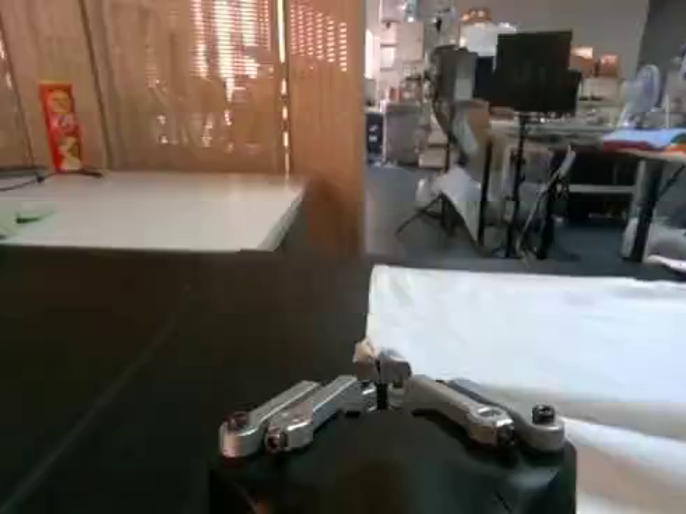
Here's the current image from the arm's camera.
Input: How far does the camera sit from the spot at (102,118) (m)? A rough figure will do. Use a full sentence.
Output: The depth of the spot at (102,118) is 1.3 m.
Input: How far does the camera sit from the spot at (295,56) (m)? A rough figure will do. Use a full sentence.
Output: The depth of the spot at (295,56) is 1.1 m.
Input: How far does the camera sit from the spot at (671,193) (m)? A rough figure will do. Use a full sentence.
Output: The depth of the spot at (671,193) is 3.0 m.
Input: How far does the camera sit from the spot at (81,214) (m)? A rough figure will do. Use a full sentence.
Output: The depth of the spot at (81,214) is 0.8 m.
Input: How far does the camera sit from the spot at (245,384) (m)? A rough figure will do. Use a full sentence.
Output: The depth of the spot at (245,384) is 0.3 m.
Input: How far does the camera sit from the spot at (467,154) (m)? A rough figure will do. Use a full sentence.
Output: The depth of the spot at (467,154) is 3.9 m.
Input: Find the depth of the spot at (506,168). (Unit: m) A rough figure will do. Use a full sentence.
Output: The camera is separated from the spot at (506,168) by 3.4 m.
